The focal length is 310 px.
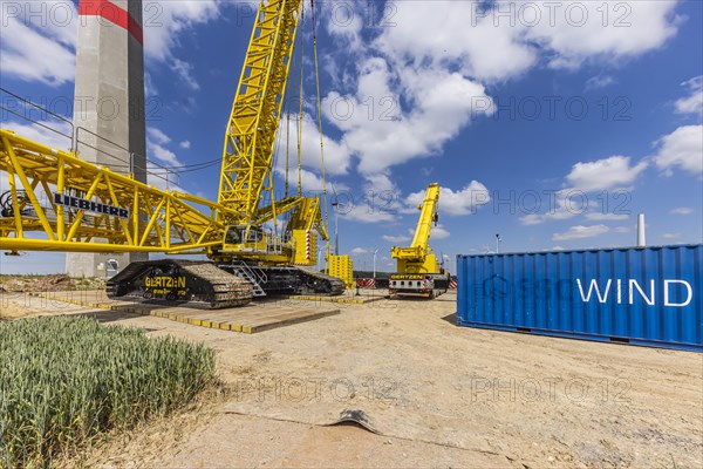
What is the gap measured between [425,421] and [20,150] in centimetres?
1079

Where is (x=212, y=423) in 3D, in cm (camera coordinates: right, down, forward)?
(-162, 221, 361)

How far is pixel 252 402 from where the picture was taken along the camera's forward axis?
4262mm

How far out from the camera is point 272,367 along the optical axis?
582 cm

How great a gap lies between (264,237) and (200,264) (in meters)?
3.14

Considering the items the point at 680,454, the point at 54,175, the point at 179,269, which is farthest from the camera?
the point at 179,269

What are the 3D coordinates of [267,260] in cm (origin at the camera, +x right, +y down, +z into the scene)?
(-438, 138, 1612)

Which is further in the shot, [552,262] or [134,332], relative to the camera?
[552,262]

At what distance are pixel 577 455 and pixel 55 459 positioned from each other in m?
5.09

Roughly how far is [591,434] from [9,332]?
8.73 m

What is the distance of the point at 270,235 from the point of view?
1559 cm

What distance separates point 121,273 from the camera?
13.2 m

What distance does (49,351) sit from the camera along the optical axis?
4105 mm

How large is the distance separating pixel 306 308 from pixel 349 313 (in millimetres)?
1757

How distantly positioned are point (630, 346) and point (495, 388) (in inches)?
240

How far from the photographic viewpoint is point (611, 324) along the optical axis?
8.56 metres

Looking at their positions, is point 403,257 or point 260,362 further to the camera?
point 403,257

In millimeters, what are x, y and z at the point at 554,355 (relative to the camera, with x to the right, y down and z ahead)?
(4782, 2853, 7250)

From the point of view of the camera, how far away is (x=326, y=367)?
19.5ft

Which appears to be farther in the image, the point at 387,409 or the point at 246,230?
the point at 246,230

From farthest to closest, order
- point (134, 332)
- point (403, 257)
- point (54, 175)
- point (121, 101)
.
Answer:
point (121, 101) > point (403, 257) > point (54, 175) > point (134, 332)

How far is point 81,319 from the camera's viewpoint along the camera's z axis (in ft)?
21.4

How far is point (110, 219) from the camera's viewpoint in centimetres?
1143
